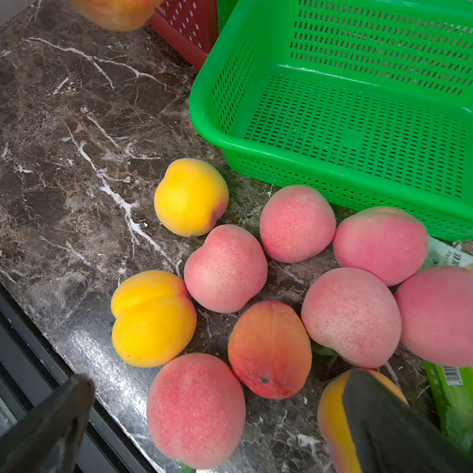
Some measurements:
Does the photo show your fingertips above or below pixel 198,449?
Above
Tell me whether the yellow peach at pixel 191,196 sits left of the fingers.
Yep
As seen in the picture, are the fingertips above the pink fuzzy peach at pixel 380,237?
Nope
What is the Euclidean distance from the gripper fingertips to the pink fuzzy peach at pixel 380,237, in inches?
8.1
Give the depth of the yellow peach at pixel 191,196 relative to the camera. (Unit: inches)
10.6
